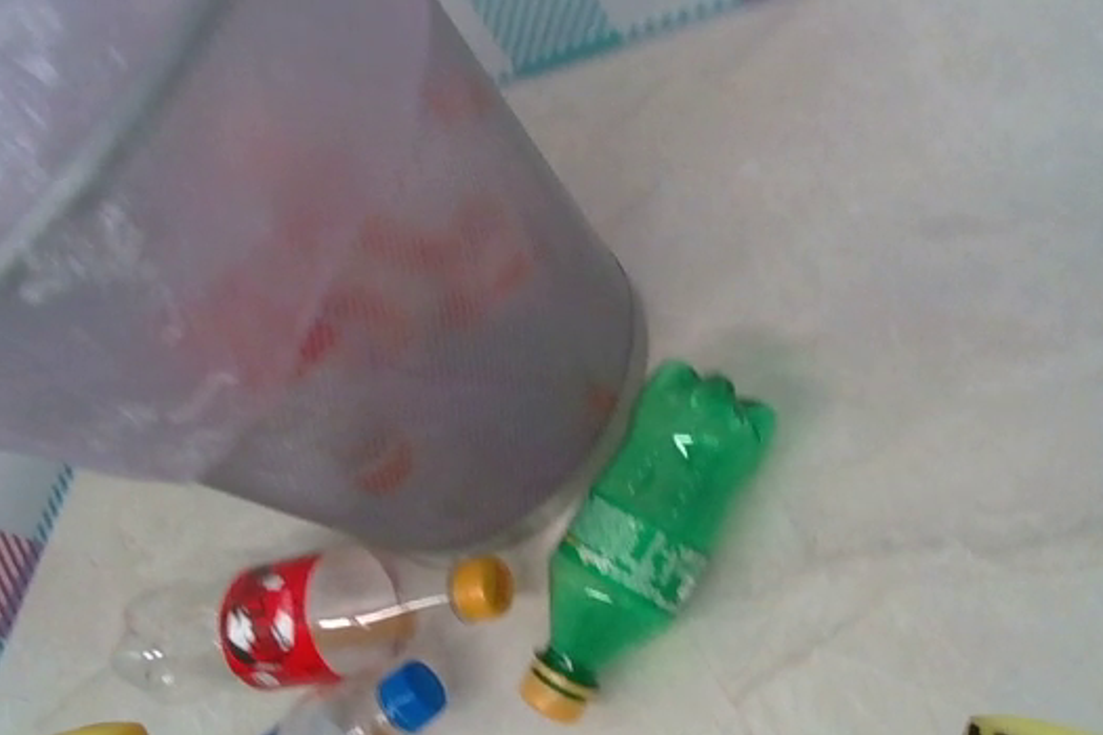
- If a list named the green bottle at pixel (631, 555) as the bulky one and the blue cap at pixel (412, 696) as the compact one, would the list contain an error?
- no
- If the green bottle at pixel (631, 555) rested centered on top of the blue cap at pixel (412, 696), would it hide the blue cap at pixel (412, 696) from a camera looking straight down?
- yes
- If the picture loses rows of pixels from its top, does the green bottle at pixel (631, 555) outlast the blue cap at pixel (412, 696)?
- no
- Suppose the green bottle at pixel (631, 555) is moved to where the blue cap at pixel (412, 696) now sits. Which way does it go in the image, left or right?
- left
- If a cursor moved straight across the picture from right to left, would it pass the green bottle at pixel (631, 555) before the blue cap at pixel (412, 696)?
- yes
